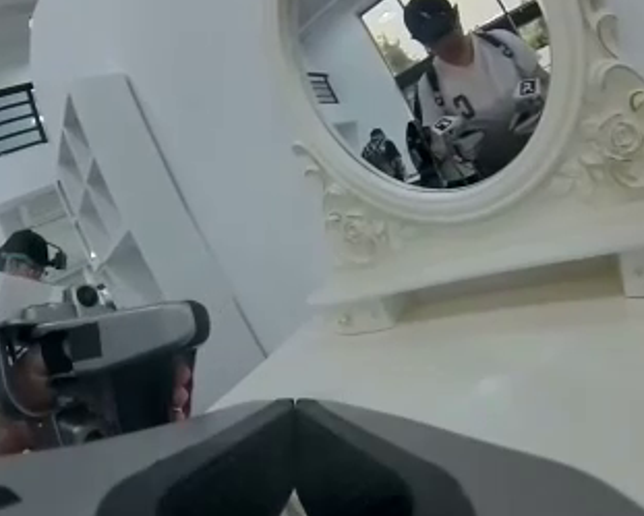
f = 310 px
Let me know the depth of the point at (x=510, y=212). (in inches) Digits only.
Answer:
19.0
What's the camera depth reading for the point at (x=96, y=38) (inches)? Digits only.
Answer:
42.8
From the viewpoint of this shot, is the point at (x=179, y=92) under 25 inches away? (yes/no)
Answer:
no
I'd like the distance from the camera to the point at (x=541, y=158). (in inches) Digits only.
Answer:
16.4
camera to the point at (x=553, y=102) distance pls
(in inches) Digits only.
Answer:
15.0
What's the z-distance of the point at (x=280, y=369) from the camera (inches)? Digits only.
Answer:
25.4
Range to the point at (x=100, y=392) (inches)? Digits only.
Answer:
5.1
